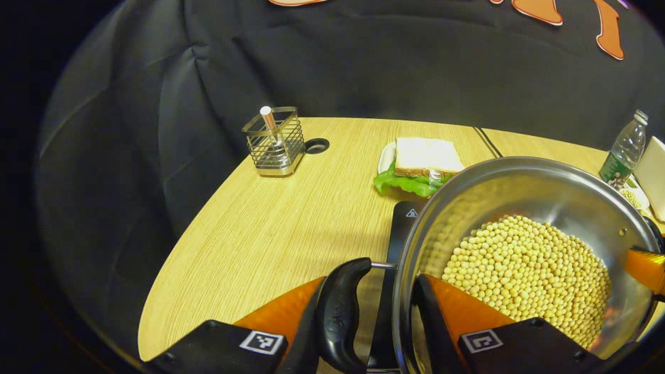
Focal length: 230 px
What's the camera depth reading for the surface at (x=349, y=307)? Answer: 0.096m
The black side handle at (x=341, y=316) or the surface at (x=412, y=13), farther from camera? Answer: the surface at (x=412, y=13)
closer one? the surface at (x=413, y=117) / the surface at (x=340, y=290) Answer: the surface at (x=340, y=290)
